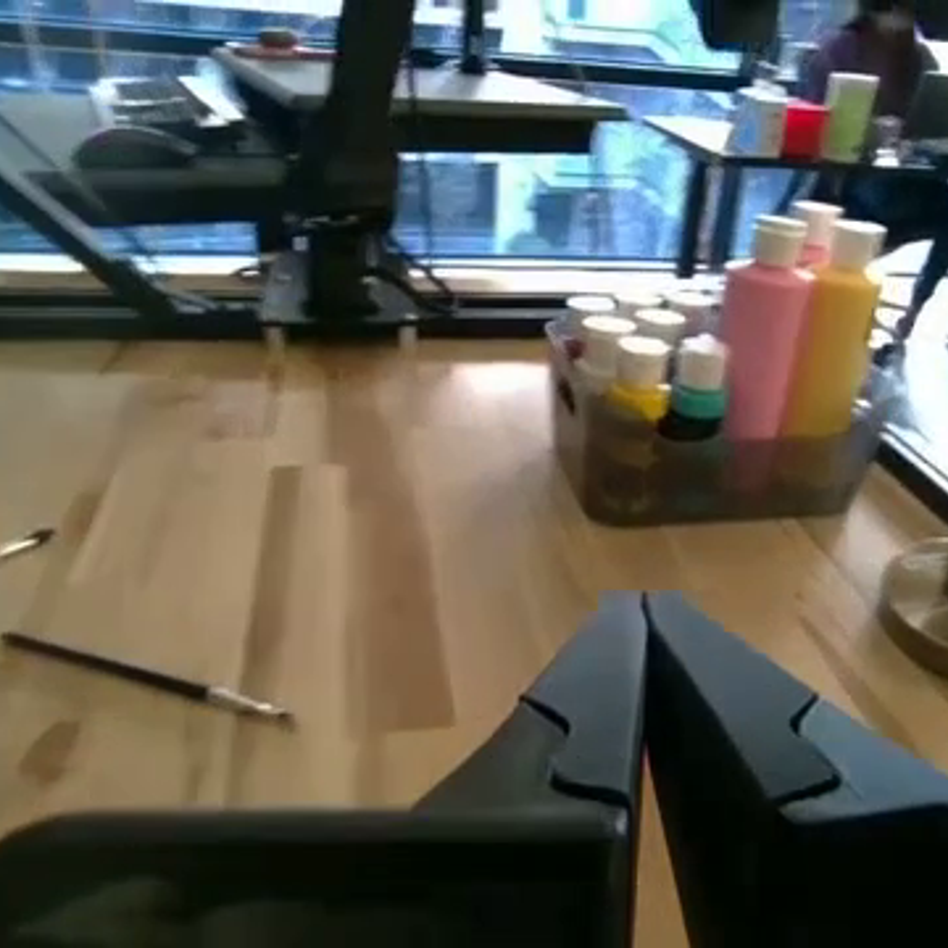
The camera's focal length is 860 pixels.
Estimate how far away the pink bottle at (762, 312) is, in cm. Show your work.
True size ≈ 12.6 cm
Edges: (736, 439), (782, 219)
Size in pixels = √((782 − 736)² + (439 − 219)²) = 225 px
Distance = focal length × true size ÷ size in pixels = 860 × 12.6 ÷ 225 = 48.2 cm
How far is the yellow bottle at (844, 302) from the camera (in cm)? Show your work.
True size ≈ 12.6 cm
Edges: (816, 437), (862, 223)
Size in pixels = √((862 − 816)² + (437 − 223)²) = 219 px
Distance = focal length × true size ÷ size in pixels = 860 × 12.6 ÷ 219 = 49.5 cm
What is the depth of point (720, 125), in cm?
260.2
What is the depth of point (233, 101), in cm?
117.6
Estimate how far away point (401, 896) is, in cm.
3.5
